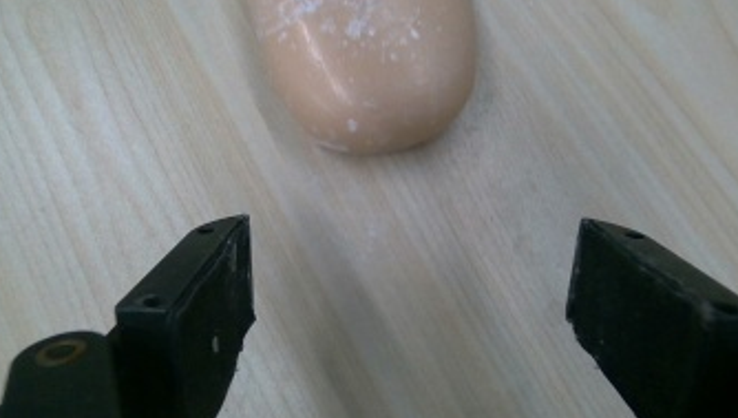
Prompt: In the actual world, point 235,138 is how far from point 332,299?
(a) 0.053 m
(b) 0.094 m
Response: (a)

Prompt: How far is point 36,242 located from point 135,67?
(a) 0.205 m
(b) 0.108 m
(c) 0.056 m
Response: (c)

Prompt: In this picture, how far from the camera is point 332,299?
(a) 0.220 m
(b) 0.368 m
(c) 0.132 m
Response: (c)

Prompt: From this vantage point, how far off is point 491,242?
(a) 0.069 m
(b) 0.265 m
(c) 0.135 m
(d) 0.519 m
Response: (c)

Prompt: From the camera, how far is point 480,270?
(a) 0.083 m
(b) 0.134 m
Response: (b)

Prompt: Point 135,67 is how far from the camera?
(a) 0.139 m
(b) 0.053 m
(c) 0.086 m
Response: (a)

